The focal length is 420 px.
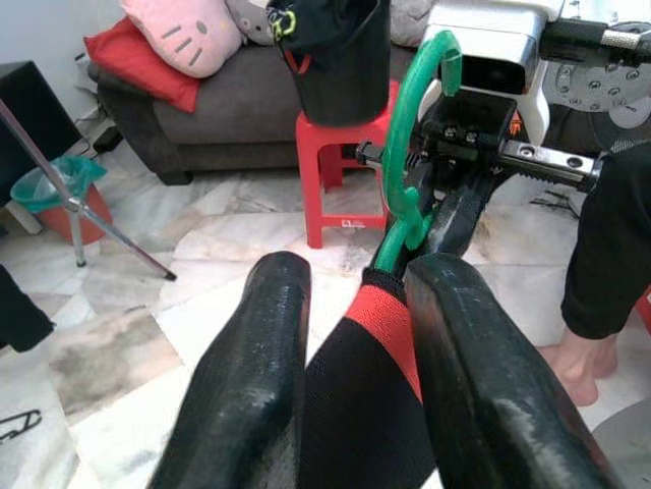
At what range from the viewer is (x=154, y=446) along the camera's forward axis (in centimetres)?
94.2

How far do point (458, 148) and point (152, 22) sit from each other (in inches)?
54.80

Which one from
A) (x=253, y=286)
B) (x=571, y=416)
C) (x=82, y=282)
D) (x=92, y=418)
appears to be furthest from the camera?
(x=82, y=282)

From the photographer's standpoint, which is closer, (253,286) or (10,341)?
(253,286)

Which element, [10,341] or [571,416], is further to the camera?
[10,341]

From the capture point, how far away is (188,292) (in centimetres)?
124.2

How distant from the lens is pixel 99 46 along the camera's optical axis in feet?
4.169

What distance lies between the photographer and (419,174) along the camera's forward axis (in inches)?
7.70

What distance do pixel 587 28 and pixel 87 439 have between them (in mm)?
1201

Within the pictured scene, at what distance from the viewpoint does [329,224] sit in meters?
1.270

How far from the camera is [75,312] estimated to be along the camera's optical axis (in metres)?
1.255

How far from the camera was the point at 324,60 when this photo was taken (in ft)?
3.007

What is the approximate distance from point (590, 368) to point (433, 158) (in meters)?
0.824

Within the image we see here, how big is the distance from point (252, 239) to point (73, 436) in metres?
0.716

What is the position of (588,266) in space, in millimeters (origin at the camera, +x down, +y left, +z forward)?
(41, -448, 708)

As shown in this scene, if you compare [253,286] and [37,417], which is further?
[37,417]

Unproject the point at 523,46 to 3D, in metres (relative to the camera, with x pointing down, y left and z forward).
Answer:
(-0.072, -0.071, 0.149)

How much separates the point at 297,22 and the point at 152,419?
3.200 feet

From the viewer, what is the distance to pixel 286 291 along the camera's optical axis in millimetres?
77

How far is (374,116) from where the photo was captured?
1.065 m

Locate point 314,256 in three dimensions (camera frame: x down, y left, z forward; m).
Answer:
(0.043, 0.048, 1.296)

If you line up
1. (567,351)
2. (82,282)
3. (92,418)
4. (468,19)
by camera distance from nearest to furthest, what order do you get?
(468,19), (567,351), (92,418), (82,282)

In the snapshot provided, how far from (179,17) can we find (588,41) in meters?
1.439
